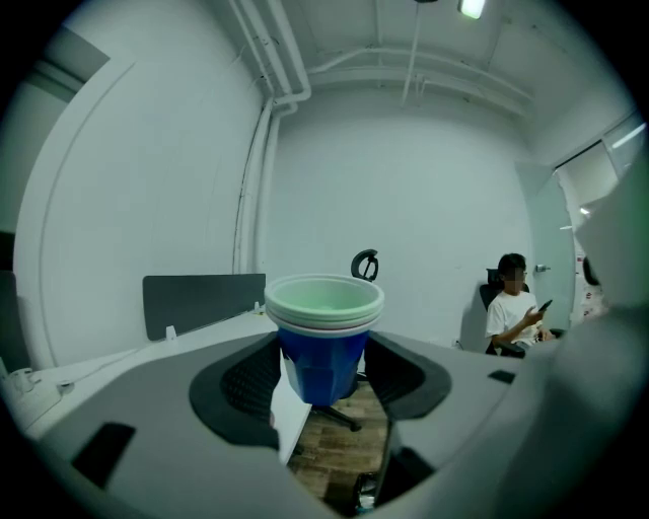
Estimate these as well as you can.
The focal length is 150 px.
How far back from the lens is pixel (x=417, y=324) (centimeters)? 113.6 centimeters
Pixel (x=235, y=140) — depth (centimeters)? 86.5 centimeters
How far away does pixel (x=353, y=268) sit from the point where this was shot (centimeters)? 68.0 centimeters
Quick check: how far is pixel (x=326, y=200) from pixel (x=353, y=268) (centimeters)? 83.8 centimeters
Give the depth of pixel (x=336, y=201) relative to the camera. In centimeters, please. 128.2 centimeters
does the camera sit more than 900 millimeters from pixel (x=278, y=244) yes
